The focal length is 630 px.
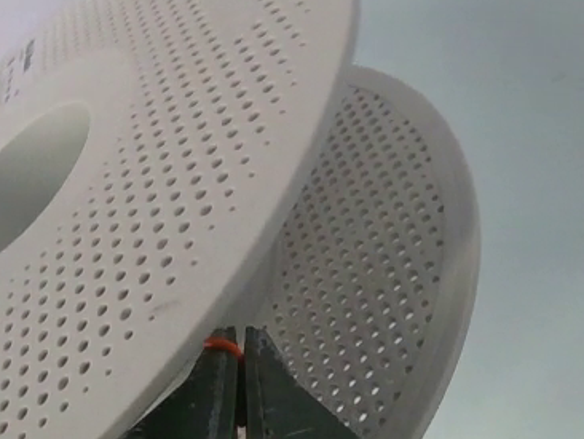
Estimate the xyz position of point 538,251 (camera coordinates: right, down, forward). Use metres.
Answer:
(0.099, 0.013, 0.258)

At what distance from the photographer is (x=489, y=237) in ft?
0.907

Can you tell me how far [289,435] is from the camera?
0.269 ft

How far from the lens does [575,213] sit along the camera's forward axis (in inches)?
9.86

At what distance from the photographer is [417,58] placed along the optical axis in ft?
1.094

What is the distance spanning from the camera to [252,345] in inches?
4.97

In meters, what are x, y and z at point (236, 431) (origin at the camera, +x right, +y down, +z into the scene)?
(-0.008, 0.031, 0.089)

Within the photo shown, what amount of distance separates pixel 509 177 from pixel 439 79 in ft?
0.230

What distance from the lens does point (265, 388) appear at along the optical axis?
3.96 inches

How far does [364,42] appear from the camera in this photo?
1.203 feet

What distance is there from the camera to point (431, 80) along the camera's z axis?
12.69 inches

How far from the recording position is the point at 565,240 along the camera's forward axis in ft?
0.824

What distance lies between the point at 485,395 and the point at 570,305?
0.165ft

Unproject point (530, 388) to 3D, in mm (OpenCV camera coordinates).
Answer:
(94, 67, 246)
